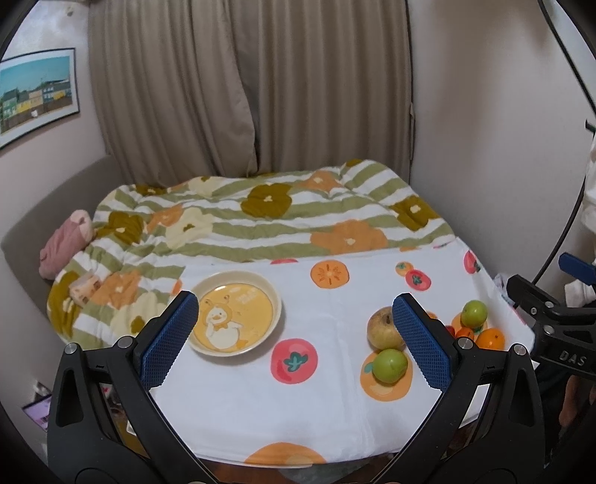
Input: Find the depth of point <415, 168>.
Output: 133.8 centimetres
Input: Point <217, 139> vs point <421, 219>: is the first one nearer the camera?
Output: No
Input: In terms of distance from the camera, by what margin does point <382, 56> exceed point <370, 322>?
Output: 68.8 centimetres
Input: Tell me the distance from the camera to point <325, 333>.
Output: 35.4 centimetres
Input: For this image, determine the depth of point <252, 419>.
Output: 23.3 centimetres
